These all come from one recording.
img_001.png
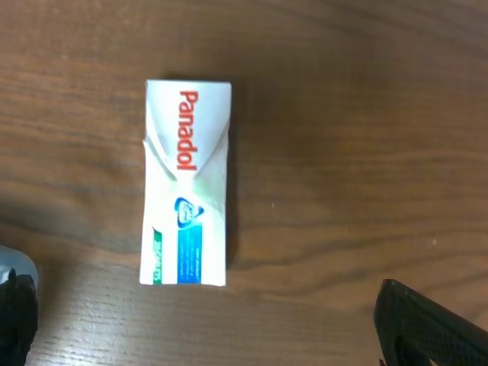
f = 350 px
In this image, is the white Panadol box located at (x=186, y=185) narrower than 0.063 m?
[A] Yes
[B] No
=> [A]
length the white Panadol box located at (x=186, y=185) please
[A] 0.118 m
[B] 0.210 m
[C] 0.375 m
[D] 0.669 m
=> [A]
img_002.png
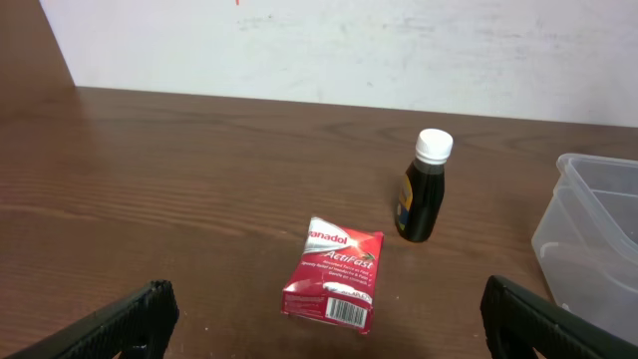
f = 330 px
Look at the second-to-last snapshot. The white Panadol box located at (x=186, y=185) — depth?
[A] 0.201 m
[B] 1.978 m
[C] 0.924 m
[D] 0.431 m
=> [A]
